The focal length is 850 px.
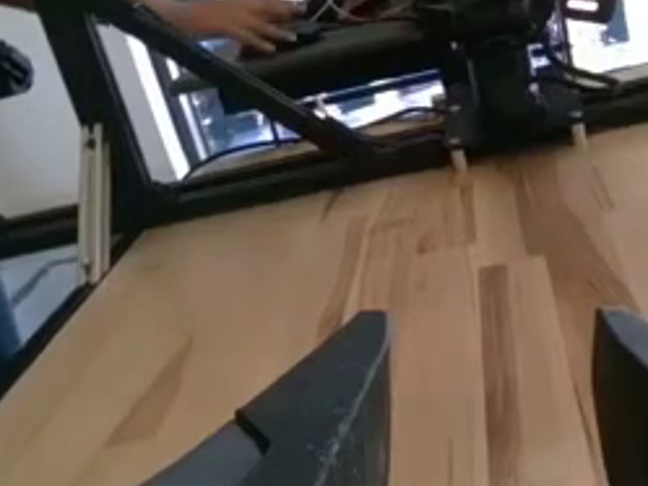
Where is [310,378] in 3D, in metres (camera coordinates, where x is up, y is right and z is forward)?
(-0.013, -0.001, 0.084)

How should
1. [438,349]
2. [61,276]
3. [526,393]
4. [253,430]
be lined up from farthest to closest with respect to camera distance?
[61,276] > [438,349] > [526,393] > [253,430]

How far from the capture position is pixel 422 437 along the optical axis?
15.92 inches

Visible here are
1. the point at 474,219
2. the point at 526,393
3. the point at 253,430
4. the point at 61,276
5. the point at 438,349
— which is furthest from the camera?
the point at 61,276

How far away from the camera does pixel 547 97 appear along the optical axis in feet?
2.408

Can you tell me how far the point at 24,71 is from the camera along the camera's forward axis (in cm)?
108.3

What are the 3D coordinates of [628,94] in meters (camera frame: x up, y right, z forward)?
(0.135, 0.278, 0.737)

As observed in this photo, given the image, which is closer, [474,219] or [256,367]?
[256,367]

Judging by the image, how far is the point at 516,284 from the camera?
51.3cm

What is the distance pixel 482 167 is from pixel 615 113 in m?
0.129

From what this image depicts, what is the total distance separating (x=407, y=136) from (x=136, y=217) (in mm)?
266

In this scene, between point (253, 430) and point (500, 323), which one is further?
point (500, 323)

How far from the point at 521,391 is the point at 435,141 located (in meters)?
0.377

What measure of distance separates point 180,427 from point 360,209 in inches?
11.31

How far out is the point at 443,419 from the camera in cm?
41.3

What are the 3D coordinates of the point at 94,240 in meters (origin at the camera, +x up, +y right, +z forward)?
(0.003, -0.194, 0.752)

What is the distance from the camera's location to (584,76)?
0.747 m

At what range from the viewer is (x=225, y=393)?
49.8 cm

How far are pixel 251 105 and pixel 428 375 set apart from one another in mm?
384

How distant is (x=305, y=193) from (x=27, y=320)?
0.848ft

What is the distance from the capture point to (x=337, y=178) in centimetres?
77.9

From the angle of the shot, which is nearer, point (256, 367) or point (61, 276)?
point (256, 367)

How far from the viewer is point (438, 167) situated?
2.465 feet
